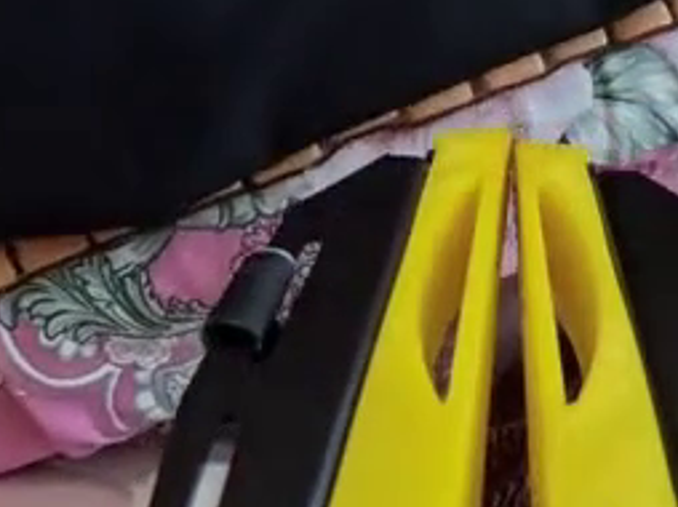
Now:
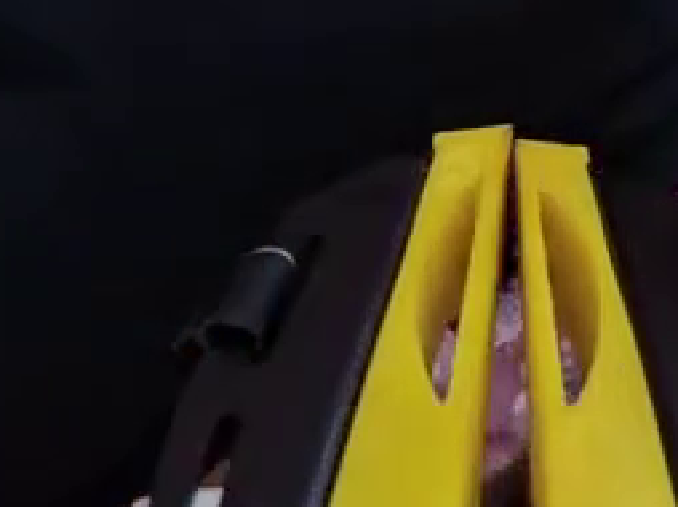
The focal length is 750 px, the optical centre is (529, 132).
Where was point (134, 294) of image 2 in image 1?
out of view
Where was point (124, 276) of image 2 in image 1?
out of view
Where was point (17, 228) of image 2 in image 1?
out of view
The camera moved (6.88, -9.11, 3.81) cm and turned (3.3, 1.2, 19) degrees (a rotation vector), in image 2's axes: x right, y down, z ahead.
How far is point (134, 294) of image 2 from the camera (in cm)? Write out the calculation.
Same point in image 1: out of view, so can't triangulate
Depth by eye ≈ 17.7 cm
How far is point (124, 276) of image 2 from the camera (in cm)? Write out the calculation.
Same point in image 1: out of view, so can't triangulate
Depth by eye ≈ 17.7 cm
